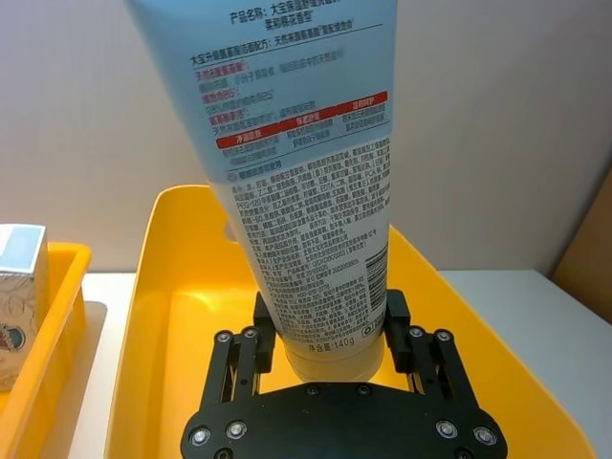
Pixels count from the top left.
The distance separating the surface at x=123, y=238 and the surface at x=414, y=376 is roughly 0.343 meters.
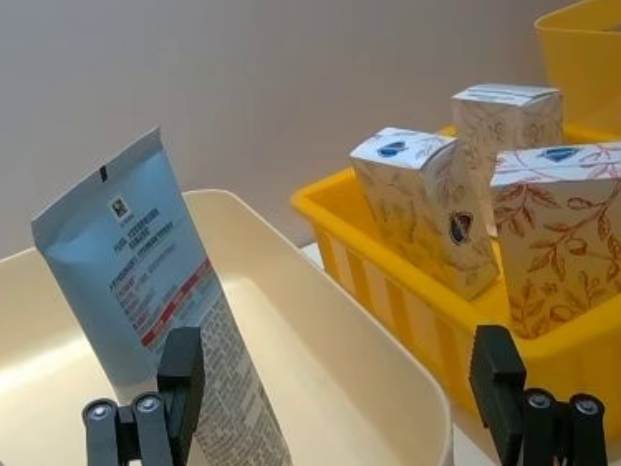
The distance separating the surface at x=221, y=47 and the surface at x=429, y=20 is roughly 0.172 meters.
